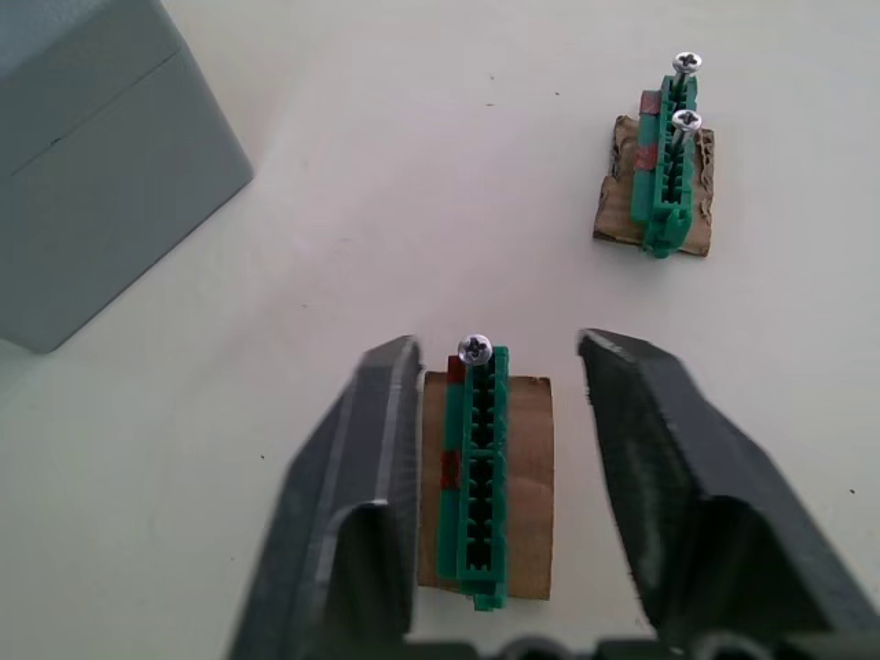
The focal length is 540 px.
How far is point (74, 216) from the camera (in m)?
0.116
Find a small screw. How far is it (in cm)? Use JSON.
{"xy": [475, 349], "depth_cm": 10.5}
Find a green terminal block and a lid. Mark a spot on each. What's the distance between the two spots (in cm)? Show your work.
Green terminal block: pixel (472, 536), depth ≈ 9.7 cm
Lid: pixel (72, 54), depth ≈ 9.7 cm
Offset across the image ≈ 11.3 cm
Depth offset = 9.7 - 9.7 = 0.0 cm
Total distance = √(offset across the image² + depth offset²) = √(11.3² + 0.0²) = 11.3 cm
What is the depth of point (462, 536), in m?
0.096
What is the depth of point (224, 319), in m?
0.130
